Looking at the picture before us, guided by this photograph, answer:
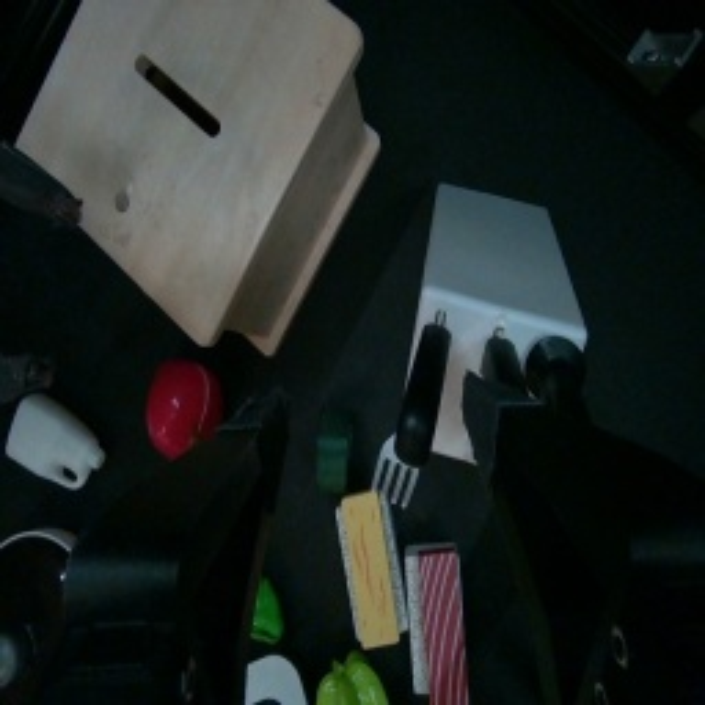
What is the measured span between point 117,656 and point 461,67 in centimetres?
33.8

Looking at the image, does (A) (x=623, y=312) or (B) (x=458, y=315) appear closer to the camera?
(B) (x=458, y=315)

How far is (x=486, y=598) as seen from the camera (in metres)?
0.296

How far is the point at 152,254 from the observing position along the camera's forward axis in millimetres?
227

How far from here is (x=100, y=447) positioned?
0.351 metres

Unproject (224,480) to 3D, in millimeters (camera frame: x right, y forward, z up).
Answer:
(-27, 90, -20)

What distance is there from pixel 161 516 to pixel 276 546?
255mm

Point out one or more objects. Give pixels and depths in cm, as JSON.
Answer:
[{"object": "tan wooden block", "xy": [205, 152], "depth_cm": 22.5}, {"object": "cleaver", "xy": [422, 395], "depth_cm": 14.1}, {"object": "red ball", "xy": [180, 400], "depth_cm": 29.6}]

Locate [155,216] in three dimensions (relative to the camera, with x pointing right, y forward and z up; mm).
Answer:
(-104, 228, 55)

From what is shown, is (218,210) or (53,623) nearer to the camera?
(218,210)

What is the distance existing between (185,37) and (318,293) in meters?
0.148

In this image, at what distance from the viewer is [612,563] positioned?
0.243 feet

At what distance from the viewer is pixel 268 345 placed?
32.2cm

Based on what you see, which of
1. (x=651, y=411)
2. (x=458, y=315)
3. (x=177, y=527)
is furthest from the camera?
(x=651, y=411)

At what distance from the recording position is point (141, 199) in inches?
9.04

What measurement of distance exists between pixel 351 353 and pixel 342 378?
0.015 meters

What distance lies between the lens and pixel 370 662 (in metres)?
0.303

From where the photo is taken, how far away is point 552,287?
198 mm
